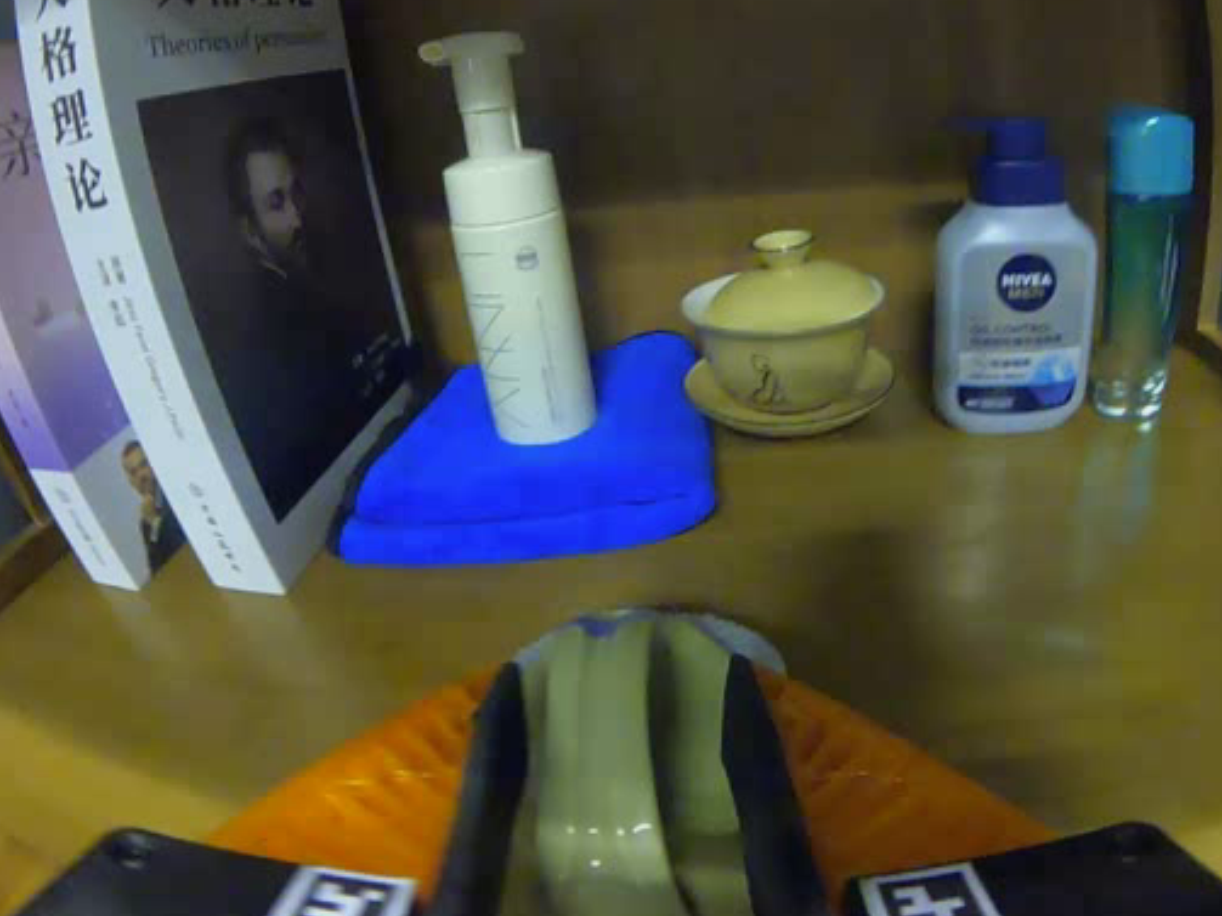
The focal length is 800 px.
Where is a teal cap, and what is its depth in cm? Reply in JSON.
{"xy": [1150, 154], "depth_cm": 23.1}
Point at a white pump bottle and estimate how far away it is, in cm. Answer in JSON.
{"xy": [516, 261], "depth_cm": 28.3}
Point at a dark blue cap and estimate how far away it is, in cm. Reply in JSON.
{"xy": [1016, 183], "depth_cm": 24.7}
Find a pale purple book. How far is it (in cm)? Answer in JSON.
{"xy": [10, 304], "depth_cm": 20.7}
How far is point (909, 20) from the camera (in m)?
0.312
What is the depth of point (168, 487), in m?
0.237
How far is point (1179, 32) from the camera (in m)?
0.281
